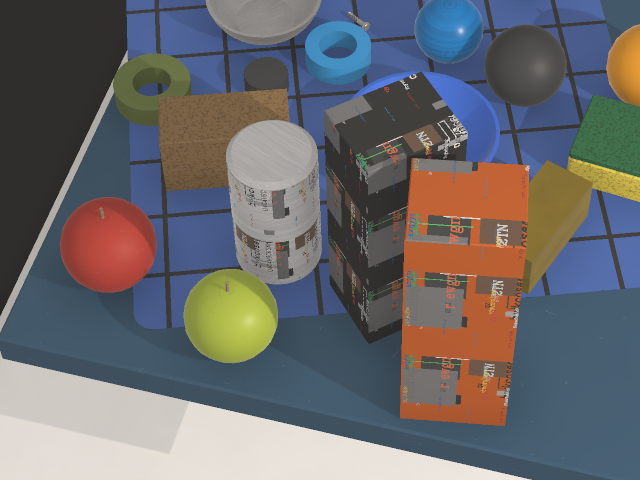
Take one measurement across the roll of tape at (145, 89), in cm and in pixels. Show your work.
Physical size ≈ 6.7 cm
Endpoints: (121, 112), (178, 60)
Size in the image = √((178 - 121)² + (112 - 60)²) = 77 px
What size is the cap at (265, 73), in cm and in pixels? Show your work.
Physical size ≈ 3.6 cm
Endpoints: (244, 74), (287, 73)
Size in the image = √((287 - 244)² + (74 - 73)²) = 43 px
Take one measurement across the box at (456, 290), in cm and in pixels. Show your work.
Physical size ≈ 7.5 cm
Endpoints: (403, 287), (520, 295)
Size in the image = √((520 - 403)² + (295 - 287)²) = 117 px
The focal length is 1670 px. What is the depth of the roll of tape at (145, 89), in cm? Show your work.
Distance = focal length × physical size / size in the image = 1670 × 6.7 / 77 = 145.3 cm
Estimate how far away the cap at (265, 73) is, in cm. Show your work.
Distance = focal length × physical size / size in the image = 1670 × 3.6 / 43 = 139.8 cm
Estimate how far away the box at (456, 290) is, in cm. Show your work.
Distance = focal length × physical size / size in the image = 1670 × 7.5 / 117 = 107.1 cm
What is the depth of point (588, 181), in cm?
127.2
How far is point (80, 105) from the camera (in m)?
2.198
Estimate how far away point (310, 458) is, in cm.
193.6
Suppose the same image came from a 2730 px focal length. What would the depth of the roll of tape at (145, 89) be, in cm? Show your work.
Distance = focal length × physical size / size in the image = 2730 × 6.7 / 77 = 237.5 cm
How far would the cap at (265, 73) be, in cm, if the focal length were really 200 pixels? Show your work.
Distance = focal length × physical size / size in the image = 200 × 3.6 / 43 = 16.7 cm
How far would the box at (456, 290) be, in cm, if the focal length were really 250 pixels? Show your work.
Distance = focal length × physical size / size in the image = 250 × 7.5 / 117 = 16.0 cm
